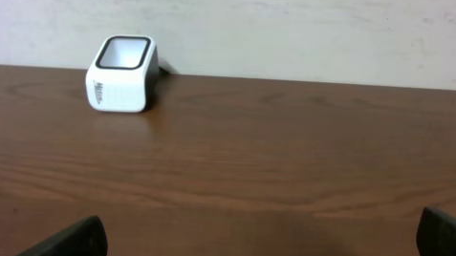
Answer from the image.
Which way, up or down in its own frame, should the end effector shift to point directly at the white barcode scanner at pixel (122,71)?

down

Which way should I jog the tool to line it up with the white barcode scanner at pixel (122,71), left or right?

left

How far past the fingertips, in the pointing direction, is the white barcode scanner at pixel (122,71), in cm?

37.7

